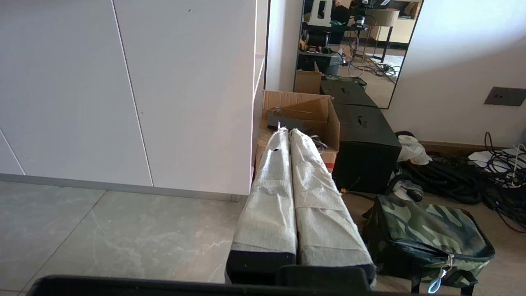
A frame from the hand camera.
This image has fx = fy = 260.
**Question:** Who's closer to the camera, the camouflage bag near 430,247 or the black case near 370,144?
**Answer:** The camouflage bag.

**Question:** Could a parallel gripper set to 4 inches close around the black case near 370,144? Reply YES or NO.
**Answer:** NO.

